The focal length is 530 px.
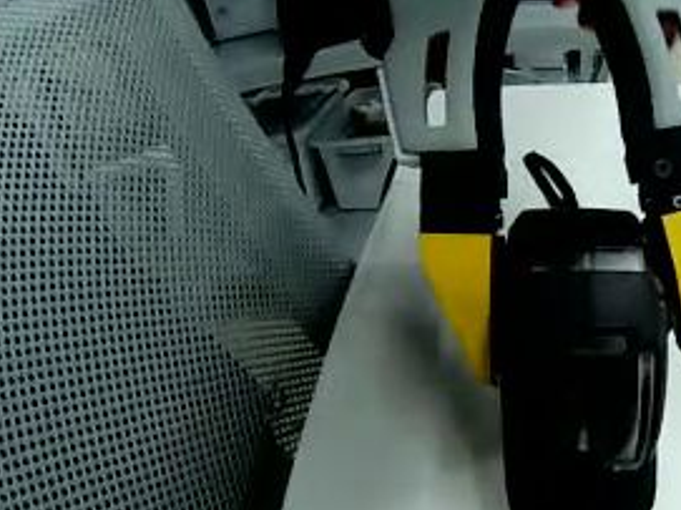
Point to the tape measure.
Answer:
(579, 368)

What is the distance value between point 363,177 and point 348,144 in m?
0.101

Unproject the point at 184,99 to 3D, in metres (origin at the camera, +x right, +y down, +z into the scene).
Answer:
(-0.076, -0.070, 0.233)

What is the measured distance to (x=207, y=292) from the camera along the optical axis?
227 mm

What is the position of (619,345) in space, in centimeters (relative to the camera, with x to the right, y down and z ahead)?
(6.2, 2.1, 10.7)

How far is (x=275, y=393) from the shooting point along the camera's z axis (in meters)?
0.240

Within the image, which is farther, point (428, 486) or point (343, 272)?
point (343, 272)

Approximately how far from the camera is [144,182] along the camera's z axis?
0.697 feet

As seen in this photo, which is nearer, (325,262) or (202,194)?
(202,194)

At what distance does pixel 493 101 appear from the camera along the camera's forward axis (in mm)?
143

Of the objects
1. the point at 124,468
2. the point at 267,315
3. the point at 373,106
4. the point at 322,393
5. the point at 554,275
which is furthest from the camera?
the point at 373,106

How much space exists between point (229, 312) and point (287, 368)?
0.040m

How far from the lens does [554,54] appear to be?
889 millimetres

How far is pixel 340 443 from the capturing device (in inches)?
7.73

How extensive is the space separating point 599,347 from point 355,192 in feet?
4.405

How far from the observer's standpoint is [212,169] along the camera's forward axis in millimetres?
244

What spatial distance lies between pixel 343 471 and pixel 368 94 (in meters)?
1.623

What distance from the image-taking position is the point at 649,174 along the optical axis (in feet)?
0.399
